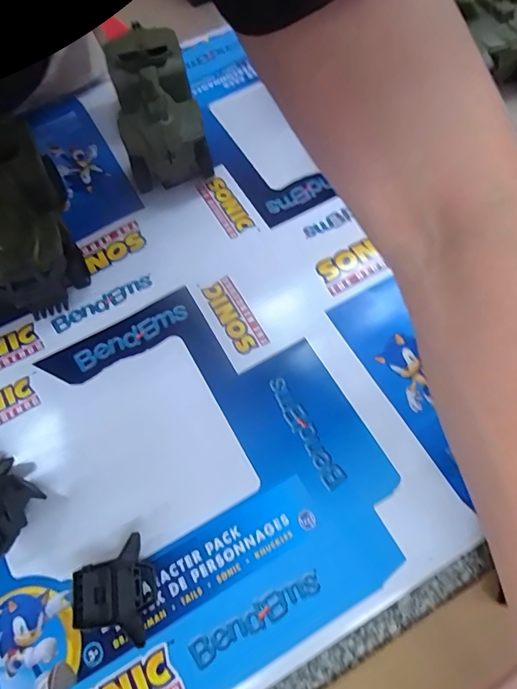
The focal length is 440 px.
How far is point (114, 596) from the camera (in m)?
0.304
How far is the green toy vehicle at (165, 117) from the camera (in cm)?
46.0
